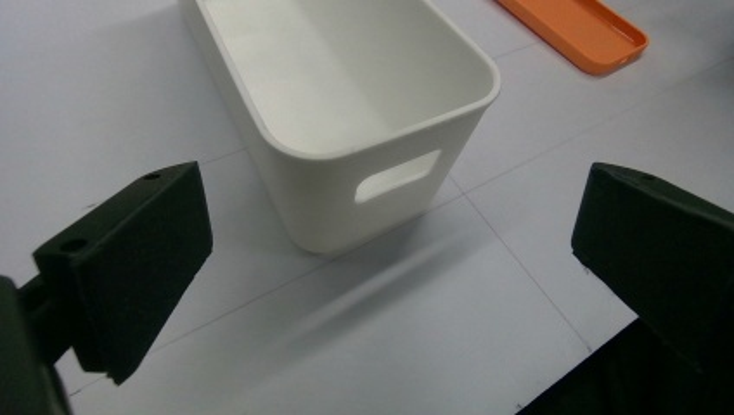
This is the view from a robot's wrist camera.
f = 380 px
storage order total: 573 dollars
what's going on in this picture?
a gripper's two dark fingers are open in front of a white plastic bin on a pale surface with thin lines, with part of an orange object near the top.
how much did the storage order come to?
the storage order came to 573 dollars.
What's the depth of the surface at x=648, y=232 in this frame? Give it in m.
0.07 meters
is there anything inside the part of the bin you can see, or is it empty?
looks empty
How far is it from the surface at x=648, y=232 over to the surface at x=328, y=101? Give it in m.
0.22 meters
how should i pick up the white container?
grip it by the rim or handle slot
